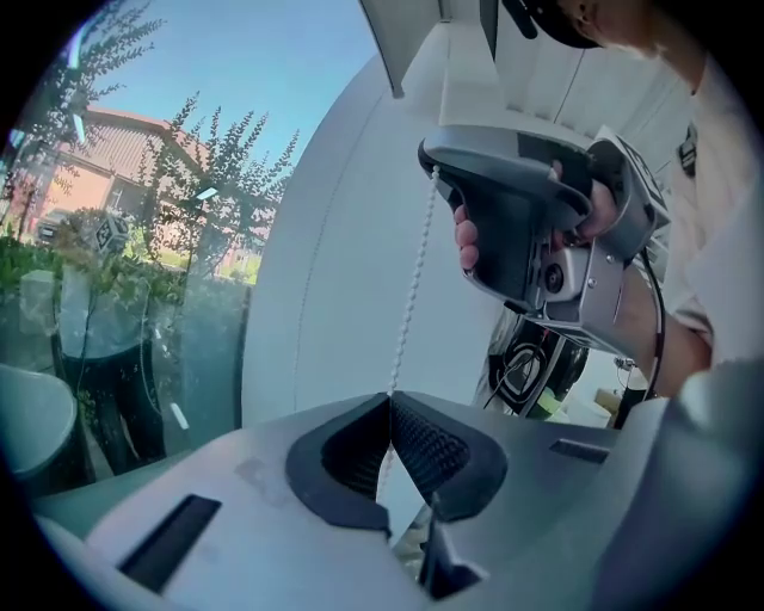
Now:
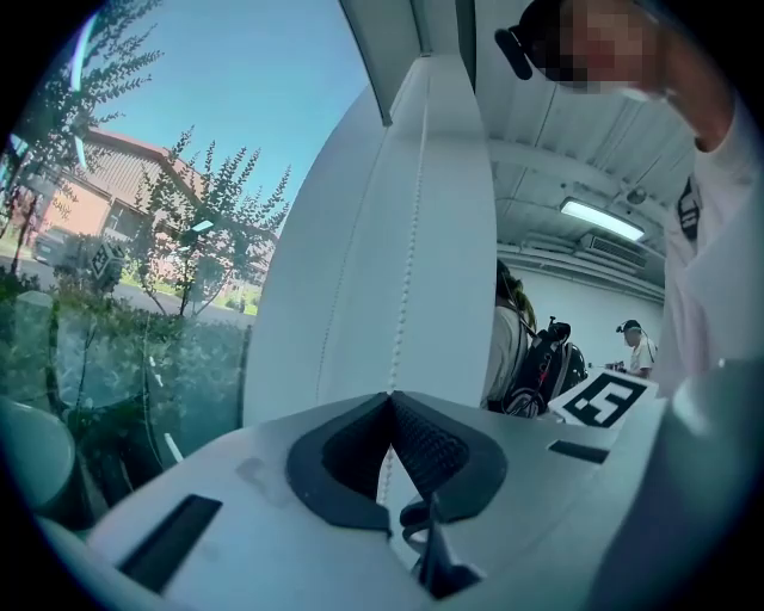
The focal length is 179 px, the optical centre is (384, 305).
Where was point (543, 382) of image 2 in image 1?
[546, 338]
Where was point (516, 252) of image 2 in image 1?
hidden
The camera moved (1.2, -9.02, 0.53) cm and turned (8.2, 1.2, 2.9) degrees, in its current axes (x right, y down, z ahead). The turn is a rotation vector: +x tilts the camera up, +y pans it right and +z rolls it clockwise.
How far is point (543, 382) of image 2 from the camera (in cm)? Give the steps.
Same point in image 1: (546, 338)
Lens distortion: too large to triangulate
Estimated depth ~ 41.1 cm
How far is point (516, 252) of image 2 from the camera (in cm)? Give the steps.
Same point in image 1: hidden, so can't triangulate
Estimated depth ~ 201.1 cm
